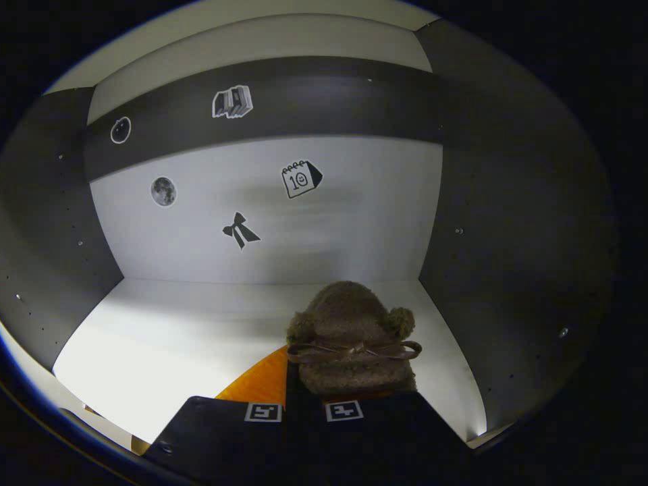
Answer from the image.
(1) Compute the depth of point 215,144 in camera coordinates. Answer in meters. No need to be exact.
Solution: Roughly 0.20 meters
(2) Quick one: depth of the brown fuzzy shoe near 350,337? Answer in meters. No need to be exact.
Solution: Roughly 0.11 meters
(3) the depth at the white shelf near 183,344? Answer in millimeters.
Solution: Roughly 171 millimeters
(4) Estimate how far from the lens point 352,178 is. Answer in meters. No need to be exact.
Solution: Roughly 0.23 meters
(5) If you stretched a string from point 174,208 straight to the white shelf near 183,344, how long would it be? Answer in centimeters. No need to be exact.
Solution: Roughly 19 centimeters
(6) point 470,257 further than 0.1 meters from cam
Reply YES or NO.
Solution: YES
